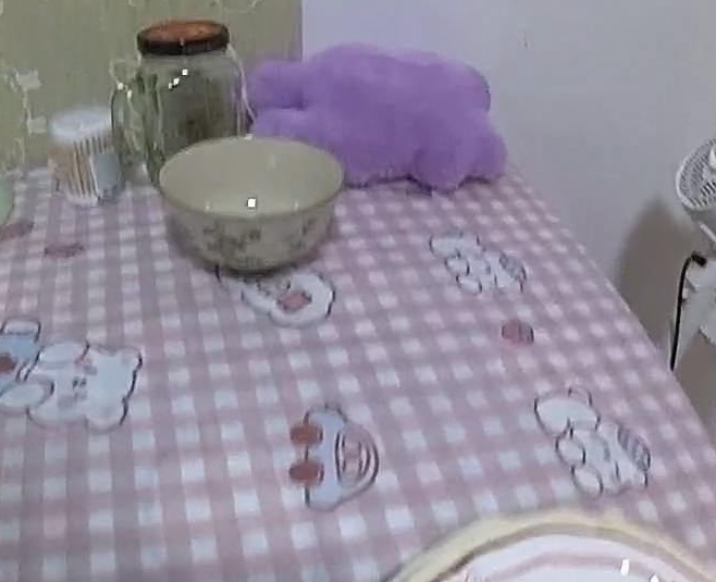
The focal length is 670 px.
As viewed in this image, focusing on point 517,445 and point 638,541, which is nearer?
point 638,541

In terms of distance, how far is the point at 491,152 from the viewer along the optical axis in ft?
1.953

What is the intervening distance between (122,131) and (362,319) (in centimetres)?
25.1

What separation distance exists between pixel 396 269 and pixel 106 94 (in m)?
0.323

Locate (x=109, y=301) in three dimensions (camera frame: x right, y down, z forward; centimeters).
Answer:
(-16.6, 0.4, 43.2)

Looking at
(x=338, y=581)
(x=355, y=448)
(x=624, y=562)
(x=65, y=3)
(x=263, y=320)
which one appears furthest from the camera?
(x=65, y=3)

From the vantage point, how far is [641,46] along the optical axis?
2.202 feet

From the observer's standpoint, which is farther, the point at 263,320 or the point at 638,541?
the point at 263,320

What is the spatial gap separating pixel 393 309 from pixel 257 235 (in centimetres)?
10.4

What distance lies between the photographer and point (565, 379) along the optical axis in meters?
0.416

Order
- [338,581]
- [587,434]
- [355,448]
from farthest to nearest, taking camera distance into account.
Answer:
[587,434] → [355,448] → [338,581]

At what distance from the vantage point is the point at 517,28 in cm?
63.8

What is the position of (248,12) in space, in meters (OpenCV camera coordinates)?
(-0.085, -0.259, 0.576)

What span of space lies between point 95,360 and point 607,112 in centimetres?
61.0

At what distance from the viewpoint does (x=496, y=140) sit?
23.61 inches

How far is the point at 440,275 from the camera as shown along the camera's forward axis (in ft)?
1.597

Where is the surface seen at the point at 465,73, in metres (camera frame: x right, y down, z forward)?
(0.105, -0.202, 0.596)

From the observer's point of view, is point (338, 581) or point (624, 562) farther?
point (338, 581)

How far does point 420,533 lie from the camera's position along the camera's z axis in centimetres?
31.0

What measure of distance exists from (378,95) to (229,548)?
1.314ft

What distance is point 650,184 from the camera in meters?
0.783

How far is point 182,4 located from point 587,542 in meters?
0.528

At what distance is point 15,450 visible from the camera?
0.320 m
